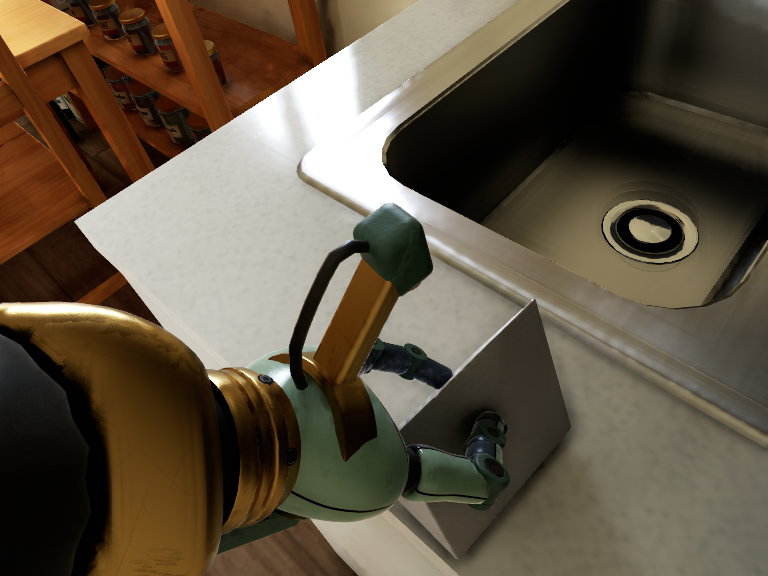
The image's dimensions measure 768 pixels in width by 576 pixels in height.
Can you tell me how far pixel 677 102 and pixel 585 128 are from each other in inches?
4.77

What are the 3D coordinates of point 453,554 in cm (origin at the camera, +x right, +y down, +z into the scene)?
(2.8, 10.9, 22.0)

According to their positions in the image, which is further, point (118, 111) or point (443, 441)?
point (118, 111)

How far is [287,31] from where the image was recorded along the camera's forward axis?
1.471 m

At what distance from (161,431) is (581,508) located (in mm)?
196

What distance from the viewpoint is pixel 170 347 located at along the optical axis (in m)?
0.109

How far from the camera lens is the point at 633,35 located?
25.20 inches

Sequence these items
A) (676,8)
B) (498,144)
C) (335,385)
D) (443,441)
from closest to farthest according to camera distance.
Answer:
(335,385) → (443,441) → (498,144) → (676,8)

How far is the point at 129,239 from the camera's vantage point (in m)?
0.377

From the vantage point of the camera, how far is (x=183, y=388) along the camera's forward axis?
0.352 feet

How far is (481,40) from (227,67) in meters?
1.062

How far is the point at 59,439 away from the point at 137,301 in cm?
161.4

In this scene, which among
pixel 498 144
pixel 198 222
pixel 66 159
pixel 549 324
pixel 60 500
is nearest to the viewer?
pixel 60 500

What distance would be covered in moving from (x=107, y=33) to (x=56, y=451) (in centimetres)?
177.5

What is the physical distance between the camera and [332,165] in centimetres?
39.8

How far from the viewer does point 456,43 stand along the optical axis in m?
0.490

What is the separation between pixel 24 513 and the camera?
74 mm

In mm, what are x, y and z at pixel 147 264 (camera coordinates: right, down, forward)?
(-157, -16, 359)

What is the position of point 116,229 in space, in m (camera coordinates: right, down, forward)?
(-0.190, -0.042, 0.385)

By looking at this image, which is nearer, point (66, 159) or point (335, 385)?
point (335, 385)

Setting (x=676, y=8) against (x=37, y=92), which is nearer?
(x=676, y=8)

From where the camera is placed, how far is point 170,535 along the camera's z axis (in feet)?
0.329

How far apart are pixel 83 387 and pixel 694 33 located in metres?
0.723
